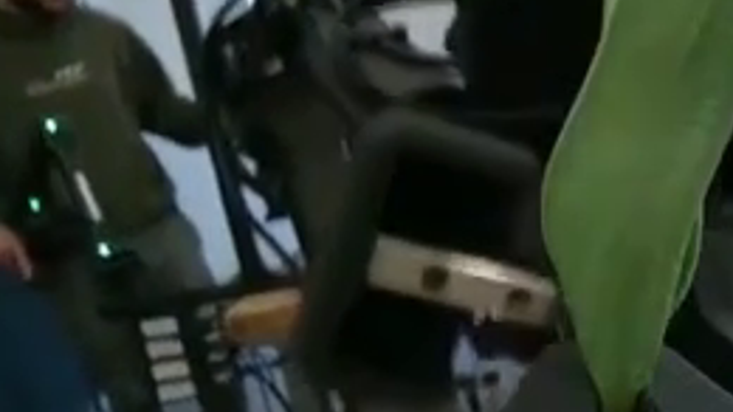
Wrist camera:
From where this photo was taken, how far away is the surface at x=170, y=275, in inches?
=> Approximately 76.9 in.
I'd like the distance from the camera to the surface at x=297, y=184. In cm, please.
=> Roughly 54.4 cm.
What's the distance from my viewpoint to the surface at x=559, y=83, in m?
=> I'd estimate 0.266 m.
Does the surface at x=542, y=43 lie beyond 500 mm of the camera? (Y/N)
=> N
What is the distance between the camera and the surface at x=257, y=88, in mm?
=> It's roughly 542 mm from the lens.
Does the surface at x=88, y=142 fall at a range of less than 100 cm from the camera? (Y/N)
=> N
